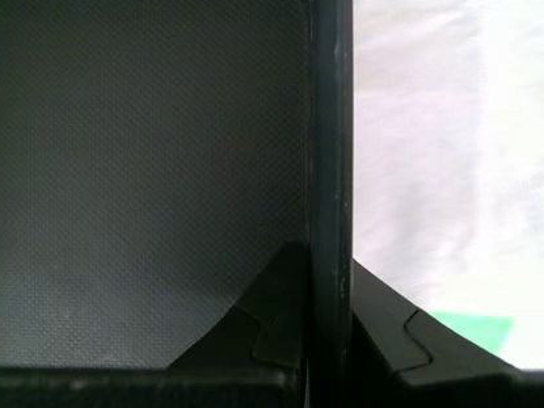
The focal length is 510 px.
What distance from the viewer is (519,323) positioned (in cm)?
23.7

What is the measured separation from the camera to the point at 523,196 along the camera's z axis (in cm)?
23.6

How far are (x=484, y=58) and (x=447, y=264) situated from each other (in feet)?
0.33

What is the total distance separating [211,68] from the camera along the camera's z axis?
160 mm

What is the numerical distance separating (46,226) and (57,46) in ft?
0.20

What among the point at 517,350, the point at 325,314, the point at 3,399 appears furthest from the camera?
the point at 517,350

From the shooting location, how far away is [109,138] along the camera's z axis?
0.17 meters

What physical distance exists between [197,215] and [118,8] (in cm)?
7.3

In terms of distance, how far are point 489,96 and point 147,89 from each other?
0.16 metres

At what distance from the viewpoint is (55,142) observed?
0.561 feet

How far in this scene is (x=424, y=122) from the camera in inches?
9.52

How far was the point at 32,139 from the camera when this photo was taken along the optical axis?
17.2 cm

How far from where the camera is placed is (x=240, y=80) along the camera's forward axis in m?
0.16

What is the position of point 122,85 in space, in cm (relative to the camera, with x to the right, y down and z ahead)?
(-4.9, -3.9, 16.5)

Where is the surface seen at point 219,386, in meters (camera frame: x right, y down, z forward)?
(-0.004, 0.012, 0.036)

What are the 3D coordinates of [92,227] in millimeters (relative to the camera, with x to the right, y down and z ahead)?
(-60, 8, 171)

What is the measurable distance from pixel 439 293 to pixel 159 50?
16.6 centimetres

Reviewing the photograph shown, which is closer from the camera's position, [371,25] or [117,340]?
[117,340]

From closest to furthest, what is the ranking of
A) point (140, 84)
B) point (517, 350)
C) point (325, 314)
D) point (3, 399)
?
1. point (3, 399)
2. point (325, 314)
3. point (140, 84)
4. point (517, 350)

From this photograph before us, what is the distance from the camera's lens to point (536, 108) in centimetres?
23.6

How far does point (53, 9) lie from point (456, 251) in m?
0.20
